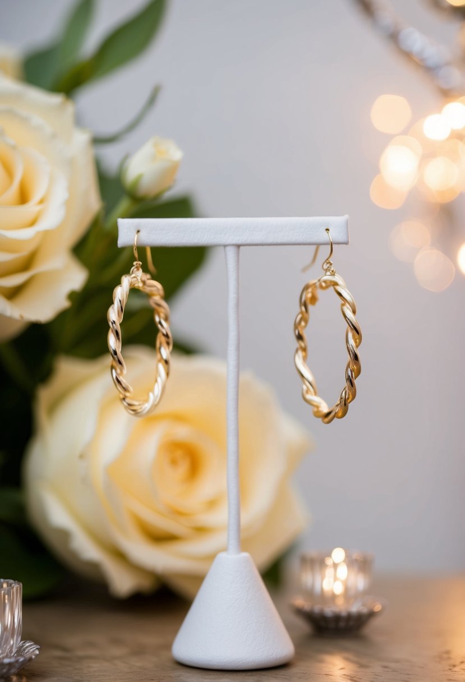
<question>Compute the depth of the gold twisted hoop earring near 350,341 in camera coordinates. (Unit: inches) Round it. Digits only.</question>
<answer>13</answer>
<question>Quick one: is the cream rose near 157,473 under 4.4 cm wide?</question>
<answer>No</answer>
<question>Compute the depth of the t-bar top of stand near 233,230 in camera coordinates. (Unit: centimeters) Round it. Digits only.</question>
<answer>35</answer>
